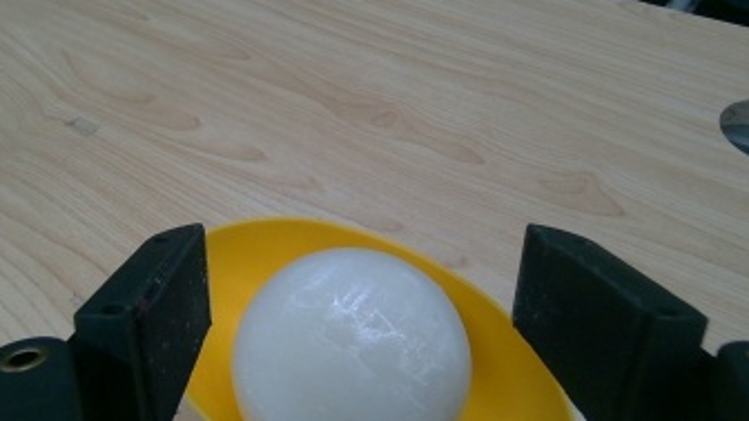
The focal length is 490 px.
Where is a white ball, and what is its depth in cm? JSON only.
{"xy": [351, 368], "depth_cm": 12.2}
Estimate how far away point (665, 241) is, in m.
0.209
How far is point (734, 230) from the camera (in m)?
0.209
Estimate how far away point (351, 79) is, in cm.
29.1
